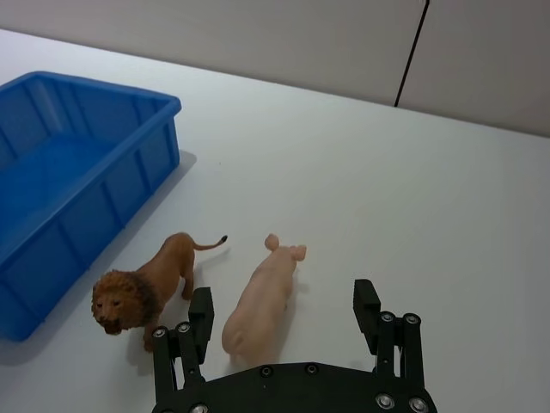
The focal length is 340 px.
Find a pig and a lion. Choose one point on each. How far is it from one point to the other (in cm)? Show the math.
Pig: at (262, 292), depth ≈ 21.3 cm
Lion: at (141, 289), depth ≈ 18.6 cm
Difference in the image plane ≈ 6.7 cm
Depth difference = 21.3 - 18.6 = 2.7 cm
Total distance = √(difference in the image plane² + depth difference²) = √(6.7² + 2.7²) = 7.2 cm
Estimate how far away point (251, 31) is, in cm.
50.2
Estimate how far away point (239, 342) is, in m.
0.189
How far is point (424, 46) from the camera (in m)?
0.439
